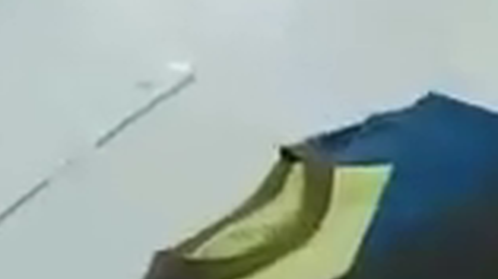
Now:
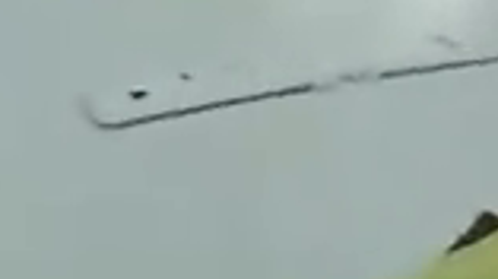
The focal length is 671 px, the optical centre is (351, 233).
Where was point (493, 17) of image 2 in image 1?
[203, 21]
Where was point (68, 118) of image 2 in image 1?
out of view
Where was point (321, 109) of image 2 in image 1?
[59, 196]
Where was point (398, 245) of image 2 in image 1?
out of view
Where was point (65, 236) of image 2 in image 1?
out of view
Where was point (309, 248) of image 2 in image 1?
out of view
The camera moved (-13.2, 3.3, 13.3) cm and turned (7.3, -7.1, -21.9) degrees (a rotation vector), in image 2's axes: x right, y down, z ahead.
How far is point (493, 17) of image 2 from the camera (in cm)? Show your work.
Same point in image 1: (203, 21)
Lens distortion: too large to triangulate
Depth by eye ≈ 57.0 cm
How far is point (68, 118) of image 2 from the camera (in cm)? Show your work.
Same point in image 1: out of view, so can't triangulate
Depth by eye ≈ 34.2 cm
